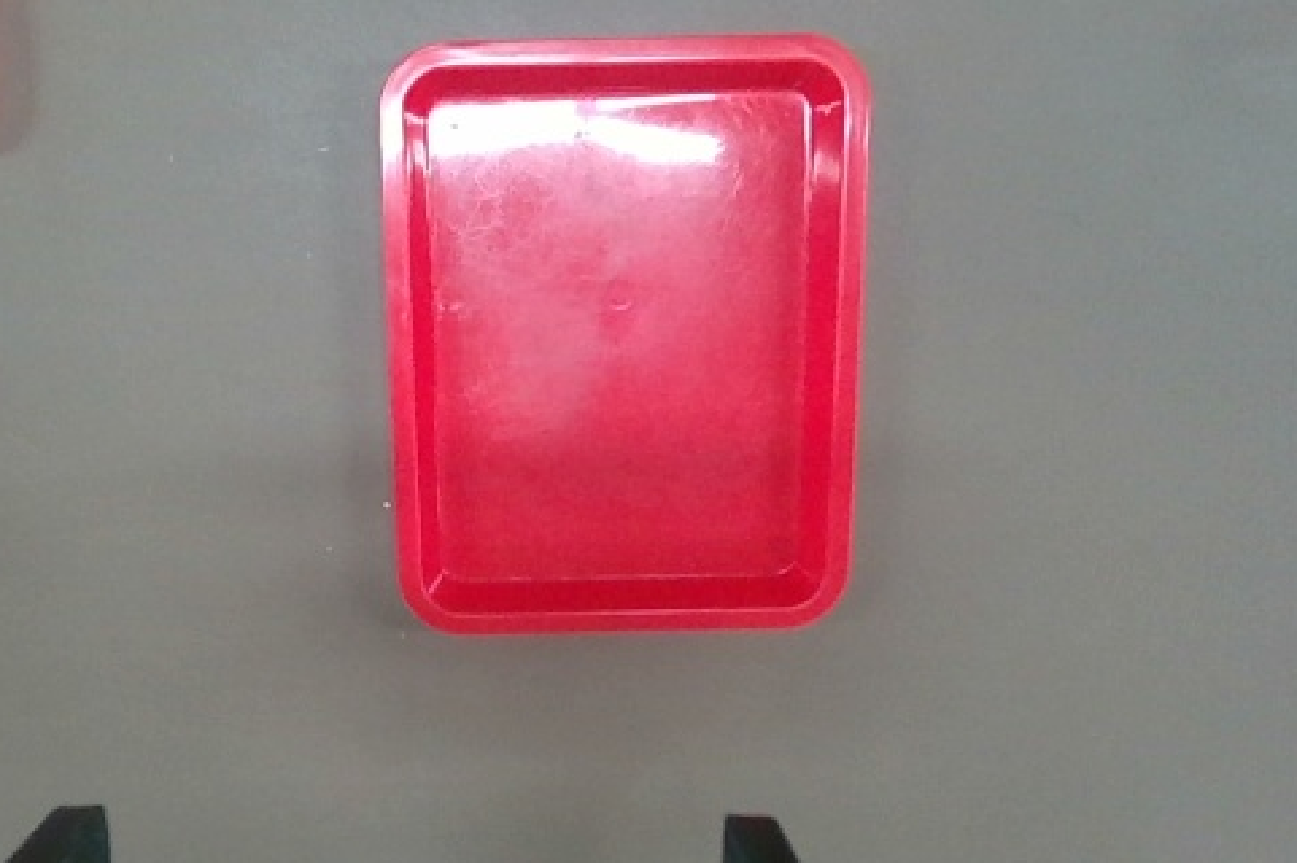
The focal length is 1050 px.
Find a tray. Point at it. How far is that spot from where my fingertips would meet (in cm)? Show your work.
Where the fingertips would meet: pixel (426, 837), depth ≈ 16.4 cm
Tray: pixel (629, 217), depth ≈ 59.7 cm
Forward = object depth - fingertip depth = 59.7 - 16.4 = 43.3 cm
Right of the fingertips ≈ 8.8 cm
Down from the fingertips ≈ -19.7 cm
Total distance = √(forward² + right² + down²) = √(43.3² + 8.8² + (-19.7)²) = 48.4 cm
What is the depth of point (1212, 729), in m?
0.654
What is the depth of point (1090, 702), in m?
0.651
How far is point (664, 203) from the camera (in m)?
0.595
